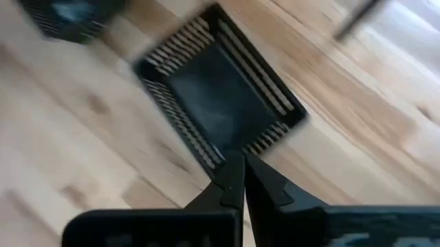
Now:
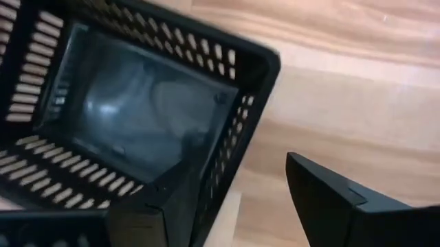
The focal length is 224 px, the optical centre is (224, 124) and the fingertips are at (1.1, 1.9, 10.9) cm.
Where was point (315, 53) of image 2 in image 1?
[324, 122]
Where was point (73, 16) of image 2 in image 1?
[218, 39]
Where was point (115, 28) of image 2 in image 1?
[238, 59]
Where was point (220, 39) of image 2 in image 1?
[286, 93]
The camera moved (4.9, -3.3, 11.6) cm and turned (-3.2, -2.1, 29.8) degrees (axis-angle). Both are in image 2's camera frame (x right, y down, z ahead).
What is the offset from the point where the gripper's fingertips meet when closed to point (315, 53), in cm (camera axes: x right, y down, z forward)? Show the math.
Same point in image 1: (324, 122)
Lens distortion: small
With the camera's turn undone = (324, 122) rotated by (3.2, 2.1, -29.8) degrees = (317, 57)
Disparity in y = 57 - 53 = 4 px, too small to triangulate
Depth ~ 13.7 cm
Right of the camera = (x - centre x) * depth / focal length = (315 - 224) * 13.7 / 224 = 5.6 cm
Down from the camera = (y - centre y) * depth / focal length = (53 - 124) * 13.7 / 224 = -4.3 cm
Offset = (right, down, depth) - fingertips = (5.6, -4.3, 13.7) - (1.1, 1.9, 10.9) = (4.5, -6.2, 2.8) cm
Would the fingertips close on that exact spot? no
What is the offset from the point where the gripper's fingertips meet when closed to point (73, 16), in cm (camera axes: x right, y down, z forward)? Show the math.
Same point in image 1: (218, 39)
Lens distortion: small
With the camera's turn undone = (218, 39) rotated by (3.2, 2.1, -29.8) degrees = (180, 38)
Disparity in x = 180 - 73 = 107 px
Pixels from centre = 180 - 224 = -44 px
Depth = (focal length * move right - pixels from centre * move ahead) / disparity = (224 * 4.9 - (-44) * 11.6) / 107 = (1097.6 - (-510.4)) / 107 = 1608 / 107 = 15.0 cm
Right of the camera ~ -10.3 cm
Down from the camera ~ -7.3 cm
Offset = (right, down, depth) - fingertips = (-10.3, -7.3, 15.0) - (1.1, 1.9, 10.9) = (-11.4, -9.2, 4.1) cm
Would the fingertips close on that exact spot? no
